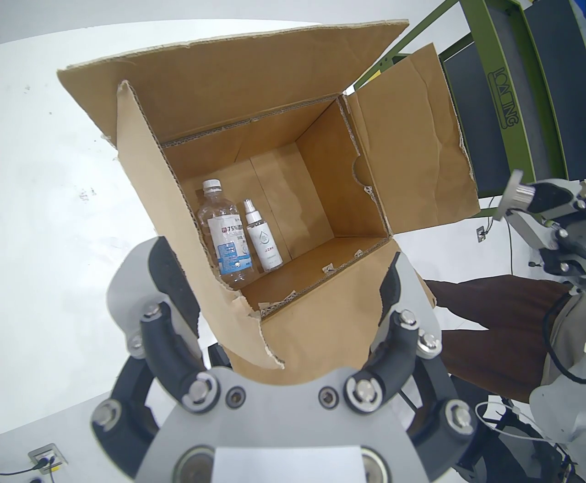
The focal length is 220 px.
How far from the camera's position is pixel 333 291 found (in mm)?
303

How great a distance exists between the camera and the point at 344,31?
0.177 meters

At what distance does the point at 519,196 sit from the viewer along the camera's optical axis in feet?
0.693

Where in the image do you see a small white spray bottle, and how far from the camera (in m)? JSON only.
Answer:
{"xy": [262, 243], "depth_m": 0.406}

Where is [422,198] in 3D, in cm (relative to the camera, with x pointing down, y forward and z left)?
(-6.7, 31.7, -20.2)

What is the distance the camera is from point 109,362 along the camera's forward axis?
0.344 metres

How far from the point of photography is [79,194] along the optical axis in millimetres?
328

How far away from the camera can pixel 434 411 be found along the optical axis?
0.063 m

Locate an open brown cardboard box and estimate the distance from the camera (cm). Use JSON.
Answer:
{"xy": [333, 184], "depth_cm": 42.2}

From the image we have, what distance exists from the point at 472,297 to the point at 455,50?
1.053 metres

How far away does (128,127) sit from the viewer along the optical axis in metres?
0.151

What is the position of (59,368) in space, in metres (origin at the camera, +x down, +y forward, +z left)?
(0.199, 0.317, 0.360)

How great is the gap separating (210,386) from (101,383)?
17.50 inches

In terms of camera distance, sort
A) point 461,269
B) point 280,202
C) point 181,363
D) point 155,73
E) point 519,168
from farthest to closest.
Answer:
point 461,269 > point 519,168 > point 280,202 > point 155,73 > point 181,363

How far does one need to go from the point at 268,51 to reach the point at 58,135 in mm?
374

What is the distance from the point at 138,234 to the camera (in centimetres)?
36.0

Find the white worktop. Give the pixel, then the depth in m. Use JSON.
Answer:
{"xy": [54, 206], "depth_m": 0.316}

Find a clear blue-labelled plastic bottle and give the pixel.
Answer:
(225,243)

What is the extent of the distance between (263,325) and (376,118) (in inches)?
12.96

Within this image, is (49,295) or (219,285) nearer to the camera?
(219,285)

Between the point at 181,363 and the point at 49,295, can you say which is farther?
the point at 49,295
